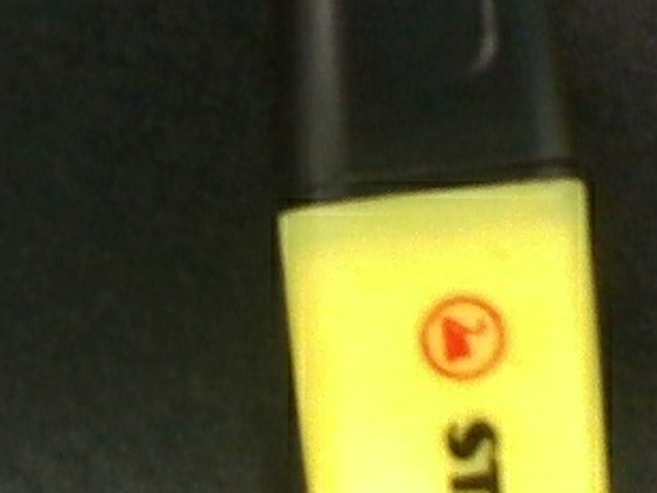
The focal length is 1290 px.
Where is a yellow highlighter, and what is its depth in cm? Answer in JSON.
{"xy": [436, 235], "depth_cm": 11.0}
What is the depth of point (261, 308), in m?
0.126
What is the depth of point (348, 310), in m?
0.111
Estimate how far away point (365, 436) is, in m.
0.112
